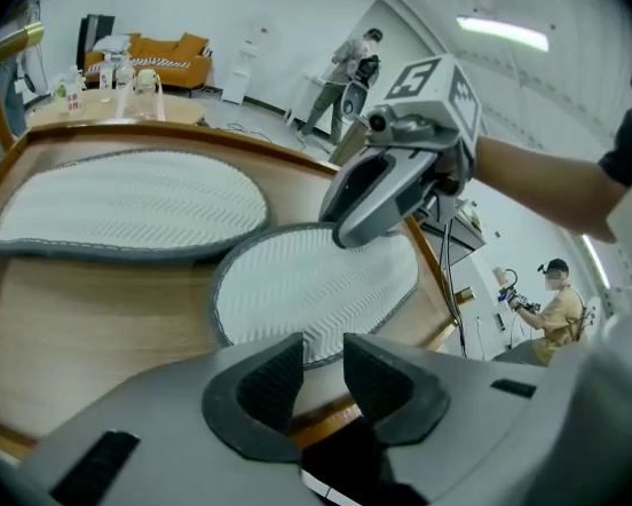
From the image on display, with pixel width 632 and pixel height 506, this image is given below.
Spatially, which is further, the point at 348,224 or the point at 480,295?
the point at 480,295

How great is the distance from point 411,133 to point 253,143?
179 mm

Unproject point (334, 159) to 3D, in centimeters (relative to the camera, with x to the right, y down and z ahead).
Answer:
(7.2, -36.3, 62.5)

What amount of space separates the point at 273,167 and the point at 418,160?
169 millimetres

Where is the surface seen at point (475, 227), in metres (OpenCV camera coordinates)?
(0.680, -0.110, 0.578)

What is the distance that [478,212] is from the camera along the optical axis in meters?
3.617

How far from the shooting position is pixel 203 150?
6.49 inches

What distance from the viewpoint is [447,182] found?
127 mm

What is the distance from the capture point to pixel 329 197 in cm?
15.9

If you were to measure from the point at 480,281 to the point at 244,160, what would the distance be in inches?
65.45

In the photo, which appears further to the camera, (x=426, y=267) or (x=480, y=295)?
(x=480, y=295)

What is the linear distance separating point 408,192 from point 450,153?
0.169 feet

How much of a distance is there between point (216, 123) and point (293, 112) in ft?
3.888

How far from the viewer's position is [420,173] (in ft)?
0.365

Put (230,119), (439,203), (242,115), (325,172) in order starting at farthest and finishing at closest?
1. (242,115)
2. (230,119)
3. (325,172)
4. (439,203)

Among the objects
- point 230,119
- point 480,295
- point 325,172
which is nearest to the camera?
point 325,172

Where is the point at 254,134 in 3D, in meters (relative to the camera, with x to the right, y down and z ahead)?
(-0.651, -1.247, 1.573)

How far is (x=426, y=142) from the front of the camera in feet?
0.360

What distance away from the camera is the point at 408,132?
0.391 ft

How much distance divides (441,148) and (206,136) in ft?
0.782

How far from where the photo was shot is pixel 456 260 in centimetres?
80.0

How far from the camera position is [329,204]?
154 millimetres

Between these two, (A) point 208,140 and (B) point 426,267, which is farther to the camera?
(B) point 426,267
